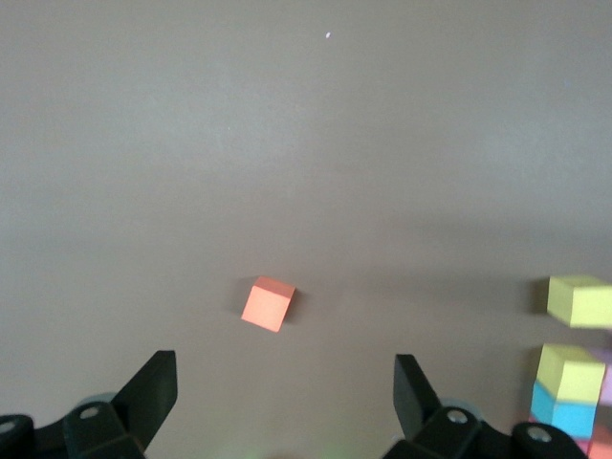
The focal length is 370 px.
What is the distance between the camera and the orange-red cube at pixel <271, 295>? Around 57.6 cm.
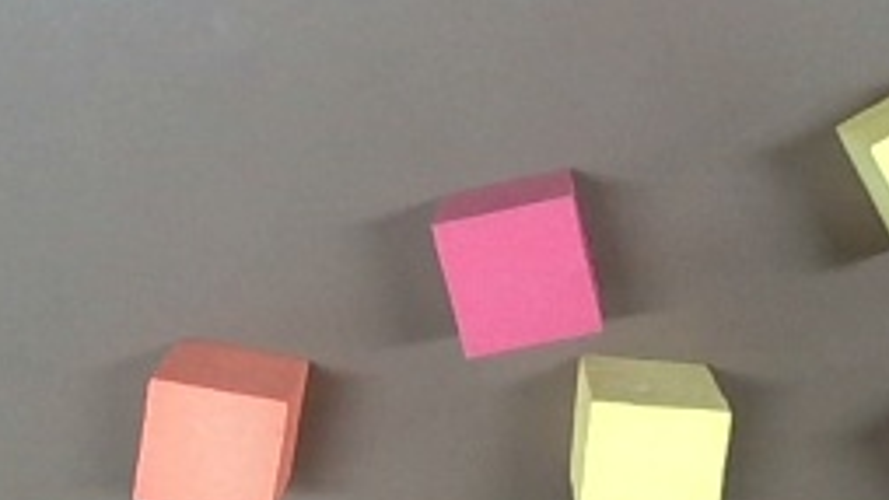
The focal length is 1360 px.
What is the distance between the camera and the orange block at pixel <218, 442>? Around 59.1 cm.
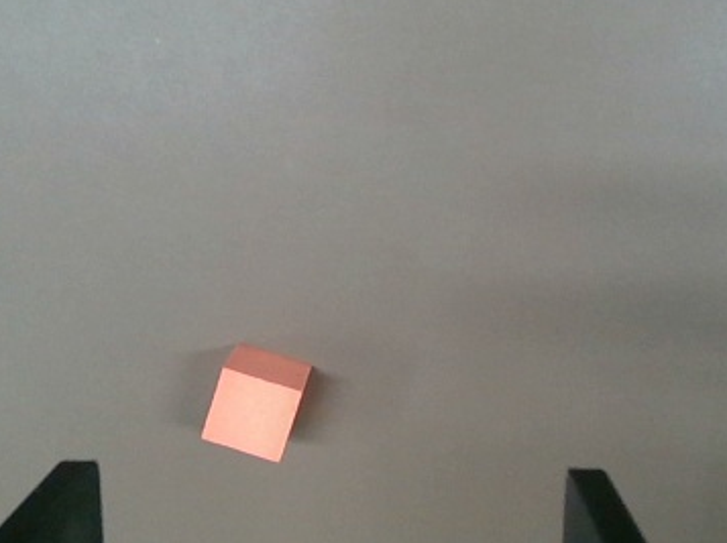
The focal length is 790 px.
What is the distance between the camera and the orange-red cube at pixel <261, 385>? Around 58.4 cm.
